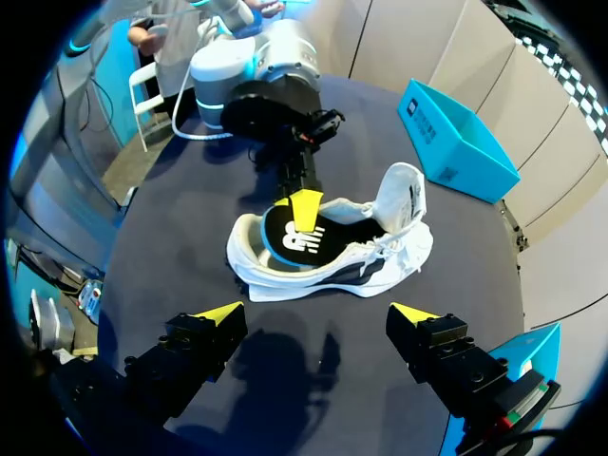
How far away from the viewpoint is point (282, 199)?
0.633 feet

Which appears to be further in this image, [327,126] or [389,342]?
[389,342]

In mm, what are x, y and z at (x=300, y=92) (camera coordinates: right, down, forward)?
(-19, -156, 182)

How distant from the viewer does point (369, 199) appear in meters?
0.354

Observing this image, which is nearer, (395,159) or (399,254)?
(399,254)

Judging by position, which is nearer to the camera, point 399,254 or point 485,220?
point 399,254

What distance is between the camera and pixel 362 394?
0.205 metres

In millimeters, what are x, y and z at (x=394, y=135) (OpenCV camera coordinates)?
(215, -275, 482)

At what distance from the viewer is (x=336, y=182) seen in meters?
0.361

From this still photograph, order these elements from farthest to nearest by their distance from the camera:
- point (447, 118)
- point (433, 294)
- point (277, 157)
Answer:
1. point (447, 118)
2. point (433, 294)
3. point (277, 157)

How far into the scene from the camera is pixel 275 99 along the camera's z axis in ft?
0.505

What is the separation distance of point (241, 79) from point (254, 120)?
0.357 ft

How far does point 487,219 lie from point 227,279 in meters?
0.626

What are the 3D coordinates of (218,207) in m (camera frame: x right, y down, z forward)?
(-0.162, -0.043, 0.300)

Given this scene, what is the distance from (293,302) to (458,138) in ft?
1.410

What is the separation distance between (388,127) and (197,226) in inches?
21.24

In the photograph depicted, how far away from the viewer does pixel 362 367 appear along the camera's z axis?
225mm

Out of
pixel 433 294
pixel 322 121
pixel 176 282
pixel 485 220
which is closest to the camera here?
pixel 322 121

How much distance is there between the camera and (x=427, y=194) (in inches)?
15.50

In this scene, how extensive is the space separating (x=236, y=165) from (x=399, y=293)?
365 mm

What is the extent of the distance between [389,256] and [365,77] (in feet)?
6.035

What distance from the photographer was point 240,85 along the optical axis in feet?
0.475

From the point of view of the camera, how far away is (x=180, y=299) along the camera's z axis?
0.225 meters
